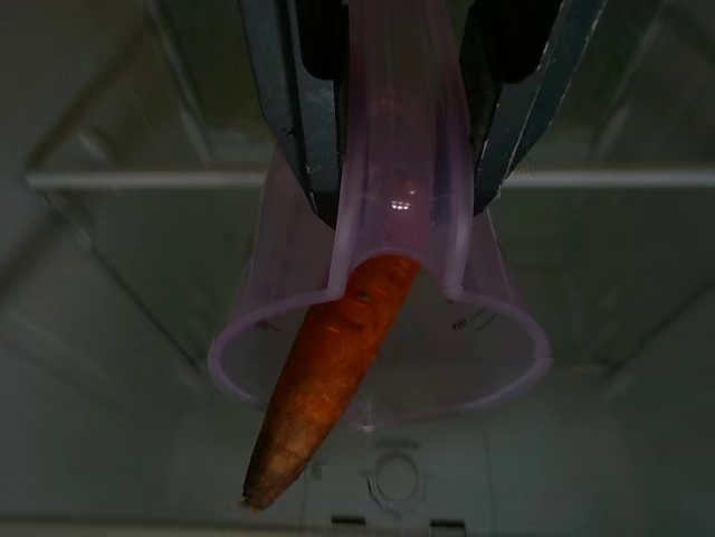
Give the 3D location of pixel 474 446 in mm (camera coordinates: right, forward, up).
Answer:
(111, 416, -159)

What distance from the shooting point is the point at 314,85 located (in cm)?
6.5

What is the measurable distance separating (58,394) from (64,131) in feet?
0.570

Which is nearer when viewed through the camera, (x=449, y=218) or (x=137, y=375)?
(x=449, y=218)

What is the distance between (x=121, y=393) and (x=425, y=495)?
0.273m

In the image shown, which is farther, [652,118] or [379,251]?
[652,118]

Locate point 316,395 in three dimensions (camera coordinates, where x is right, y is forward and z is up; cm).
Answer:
(-1.1, 11.9, -3.2)

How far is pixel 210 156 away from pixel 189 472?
0.321m

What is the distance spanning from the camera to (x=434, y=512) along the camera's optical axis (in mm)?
386

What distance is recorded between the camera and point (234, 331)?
119 millimetres

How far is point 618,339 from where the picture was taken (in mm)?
434

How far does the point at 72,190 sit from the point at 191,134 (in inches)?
6.97

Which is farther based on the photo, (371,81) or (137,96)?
(137,96)

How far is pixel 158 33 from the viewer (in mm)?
383

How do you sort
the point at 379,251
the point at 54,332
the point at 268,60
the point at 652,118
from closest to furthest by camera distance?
the point at 268,60, the point at 379,251, the point at 54,332, the point at 652,118

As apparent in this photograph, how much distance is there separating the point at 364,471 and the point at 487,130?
1.283 ft

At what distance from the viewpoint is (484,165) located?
7.7 centimetres

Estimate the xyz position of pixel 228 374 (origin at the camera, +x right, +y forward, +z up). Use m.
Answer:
(-0.040, 0.138, -0.030)

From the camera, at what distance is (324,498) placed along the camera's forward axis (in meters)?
0.397

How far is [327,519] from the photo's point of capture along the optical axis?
388 millimetres

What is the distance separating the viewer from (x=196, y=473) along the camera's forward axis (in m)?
0.419

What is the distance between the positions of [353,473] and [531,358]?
1.005ft

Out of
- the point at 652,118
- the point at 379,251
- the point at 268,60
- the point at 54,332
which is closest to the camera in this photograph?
the point at 268,60
